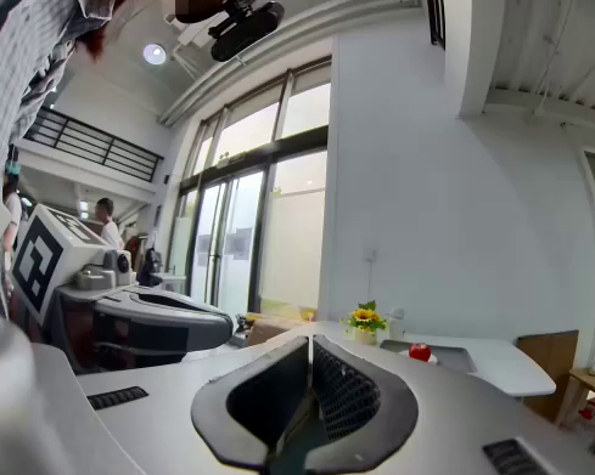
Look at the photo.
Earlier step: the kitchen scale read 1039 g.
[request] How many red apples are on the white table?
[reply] There is one red apple.
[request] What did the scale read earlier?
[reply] 1039 g
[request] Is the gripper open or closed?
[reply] Closed, or nearly so
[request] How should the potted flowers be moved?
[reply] Hold the pot, keep it upright
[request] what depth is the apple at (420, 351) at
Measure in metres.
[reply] 0.48 m
